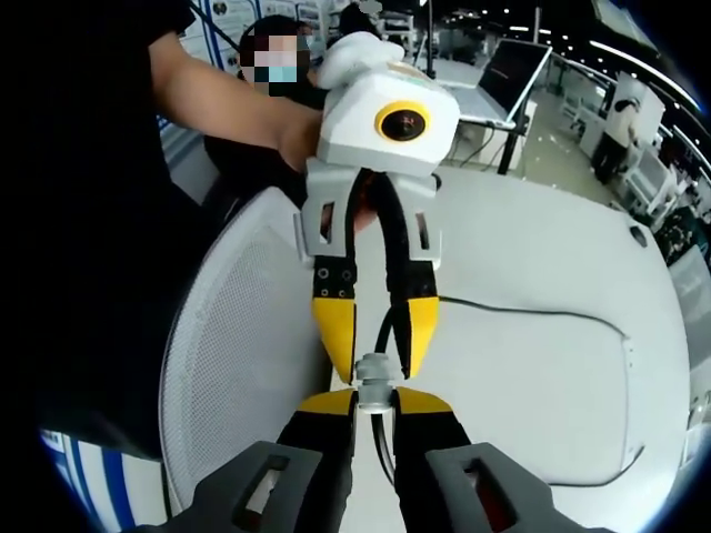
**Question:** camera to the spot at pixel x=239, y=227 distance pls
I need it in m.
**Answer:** 0.247 meters.

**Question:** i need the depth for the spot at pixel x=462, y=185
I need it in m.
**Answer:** 0.478 meters.

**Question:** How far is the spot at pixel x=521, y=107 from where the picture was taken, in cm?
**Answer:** 40.1 centimeters.

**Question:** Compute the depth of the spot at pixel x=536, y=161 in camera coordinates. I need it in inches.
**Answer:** 74.4 inches.

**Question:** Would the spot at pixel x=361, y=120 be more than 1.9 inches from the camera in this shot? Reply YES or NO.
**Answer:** YES.

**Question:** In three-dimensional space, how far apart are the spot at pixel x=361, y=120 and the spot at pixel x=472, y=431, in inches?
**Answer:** 13.5 inches.

